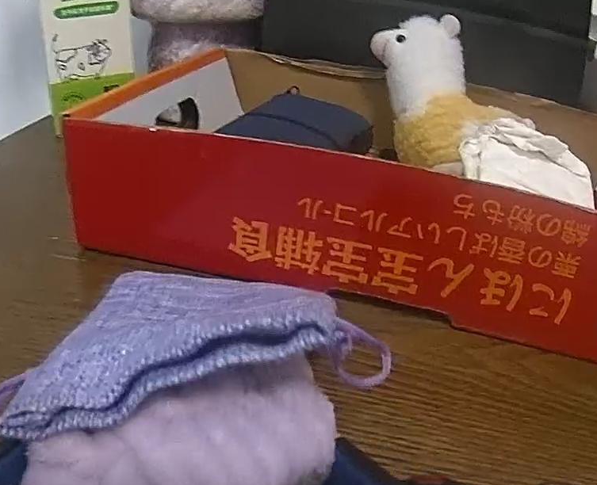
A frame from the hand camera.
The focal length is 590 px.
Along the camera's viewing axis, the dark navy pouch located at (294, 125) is 31.6 cm out.
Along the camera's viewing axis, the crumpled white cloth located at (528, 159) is 28.2 cm out.
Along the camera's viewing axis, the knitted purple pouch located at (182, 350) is 12.3 cm out.
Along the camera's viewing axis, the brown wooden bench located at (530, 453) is 19.5 cm out.
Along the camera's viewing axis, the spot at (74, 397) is 11.0 cm out.
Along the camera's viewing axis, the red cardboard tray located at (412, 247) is 24.4 cm out.
